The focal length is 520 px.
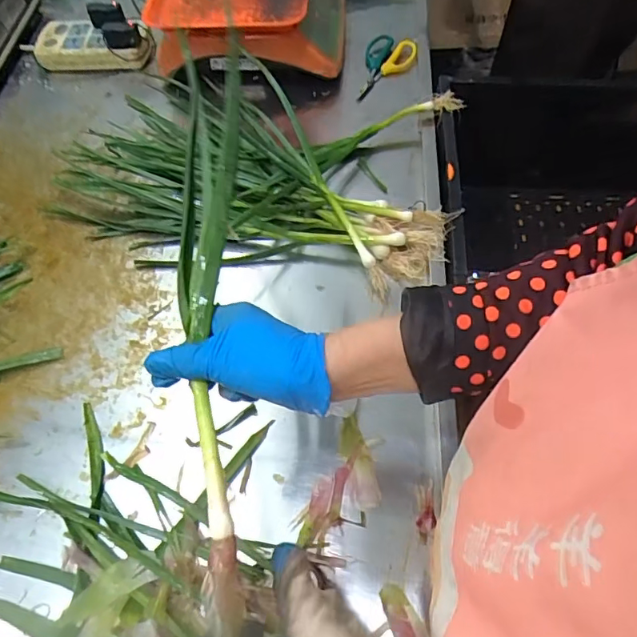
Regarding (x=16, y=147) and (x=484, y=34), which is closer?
(x=16, y=147)

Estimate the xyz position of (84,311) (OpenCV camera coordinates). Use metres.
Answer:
(-0.288, -0.008, 0.636)

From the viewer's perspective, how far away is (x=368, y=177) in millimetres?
741

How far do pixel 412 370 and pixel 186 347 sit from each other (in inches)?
6.23

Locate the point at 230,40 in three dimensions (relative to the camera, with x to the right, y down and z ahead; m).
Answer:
(-0.127, -0.399, 0.743)

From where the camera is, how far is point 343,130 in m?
0.785

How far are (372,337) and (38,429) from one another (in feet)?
1.379

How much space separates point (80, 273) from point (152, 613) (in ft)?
1.367

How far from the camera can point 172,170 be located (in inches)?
27.50

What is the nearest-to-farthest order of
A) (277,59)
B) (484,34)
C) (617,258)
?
(617,258)
(277,59)
(484,34)

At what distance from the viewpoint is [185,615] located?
1.471 ft

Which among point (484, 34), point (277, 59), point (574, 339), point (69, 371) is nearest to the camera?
point (574, 339)

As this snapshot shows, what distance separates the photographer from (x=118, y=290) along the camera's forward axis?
0.652m

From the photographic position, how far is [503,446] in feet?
0.949

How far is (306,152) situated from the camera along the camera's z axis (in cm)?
66.7

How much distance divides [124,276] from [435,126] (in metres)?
0.494

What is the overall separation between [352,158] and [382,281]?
0.823 feet

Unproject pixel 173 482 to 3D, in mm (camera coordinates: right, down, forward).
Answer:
(-150, 170, 535)

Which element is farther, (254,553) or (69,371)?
(69,371)

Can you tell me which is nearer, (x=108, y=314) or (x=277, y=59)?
(x=108, y=314)

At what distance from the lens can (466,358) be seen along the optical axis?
35.1cm

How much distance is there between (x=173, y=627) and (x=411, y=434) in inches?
11.01

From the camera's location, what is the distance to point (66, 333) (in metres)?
0.623
